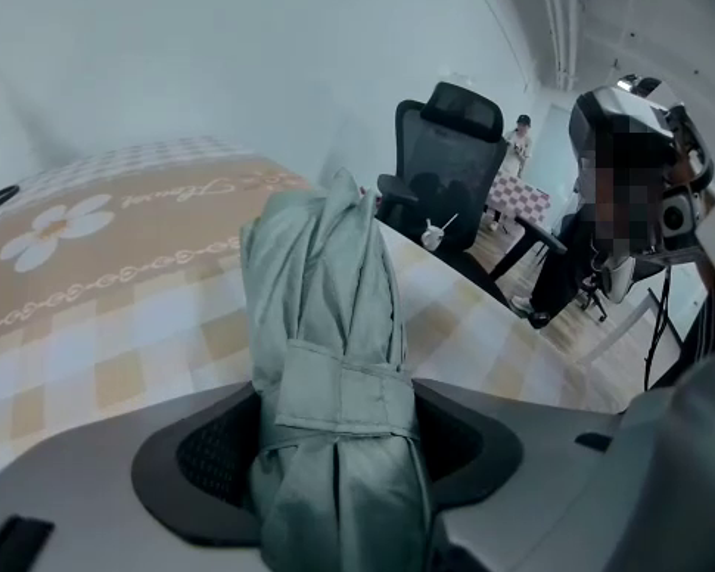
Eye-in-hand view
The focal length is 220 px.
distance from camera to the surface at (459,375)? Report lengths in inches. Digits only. 5.7
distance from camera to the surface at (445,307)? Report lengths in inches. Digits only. 7.6
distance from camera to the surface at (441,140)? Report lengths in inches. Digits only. 29.9
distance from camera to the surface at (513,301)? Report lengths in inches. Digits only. 62.4
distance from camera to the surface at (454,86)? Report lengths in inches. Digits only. 24.4
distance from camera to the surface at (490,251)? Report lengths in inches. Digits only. 80.7
